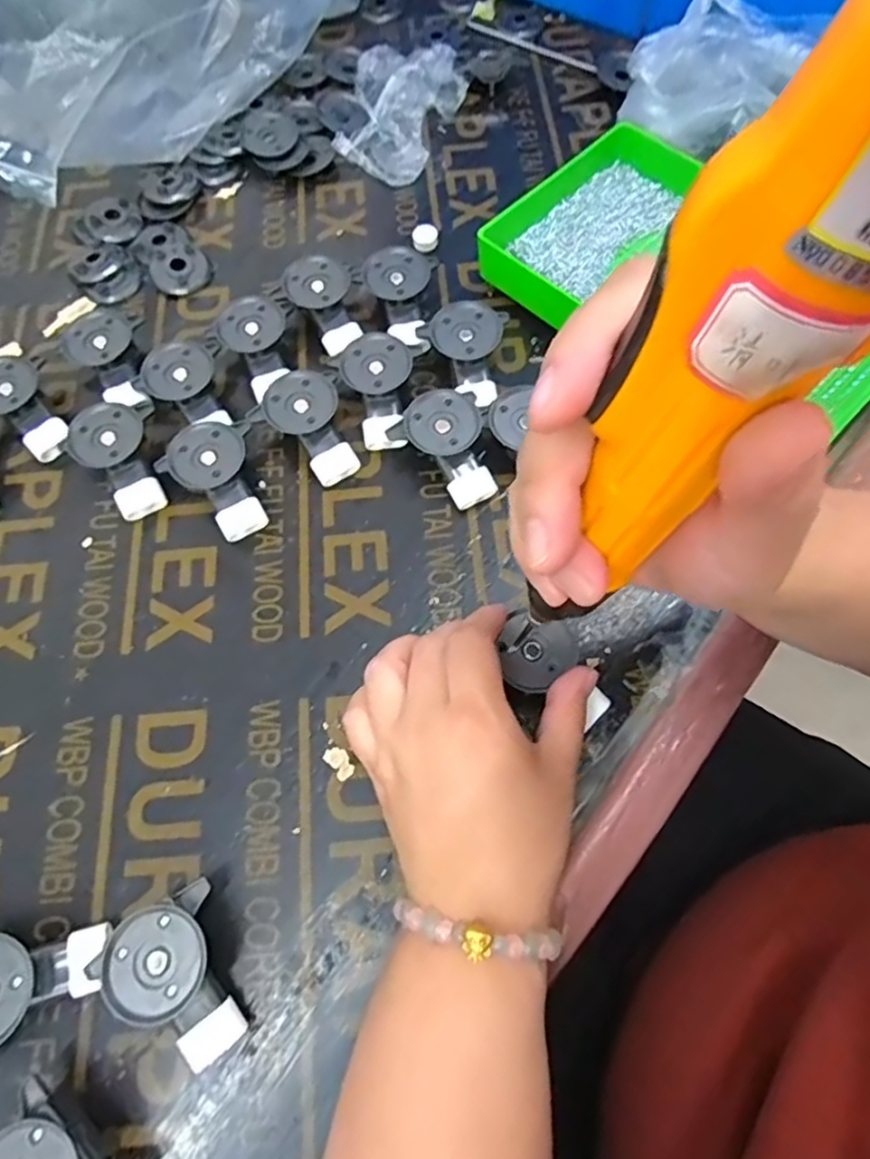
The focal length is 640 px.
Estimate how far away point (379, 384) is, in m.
0.374
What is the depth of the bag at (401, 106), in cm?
48.7
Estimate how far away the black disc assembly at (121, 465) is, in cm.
37.4
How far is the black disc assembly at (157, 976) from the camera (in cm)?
27.5
